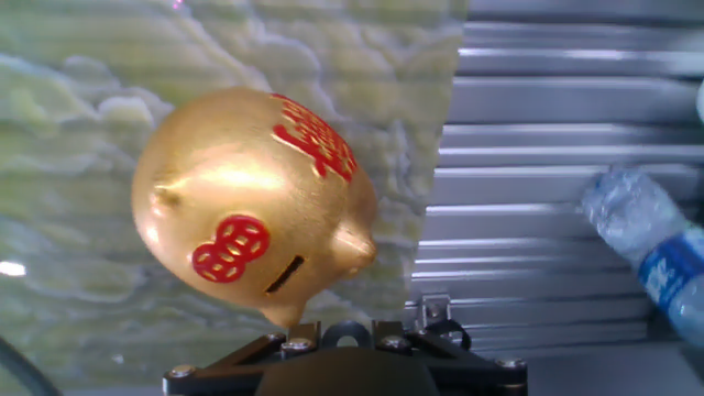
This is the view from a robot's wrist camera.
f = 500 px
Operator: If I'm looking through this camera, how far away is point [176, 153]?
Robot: 26.3 cm.
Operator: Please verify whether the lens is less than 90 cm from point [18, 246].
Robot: Yes.
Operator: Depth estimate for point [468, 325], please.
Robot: 53.2 cm.
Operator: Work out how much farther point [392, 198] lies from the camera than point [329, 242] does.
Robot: 13.1 cm.
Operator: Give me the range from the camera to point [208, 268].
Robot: 27.2 cm.
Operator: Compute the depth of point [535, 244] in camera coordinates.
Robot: 47.3 cm.
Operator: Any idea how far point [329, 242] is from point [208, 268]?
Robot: 6.8 cm.
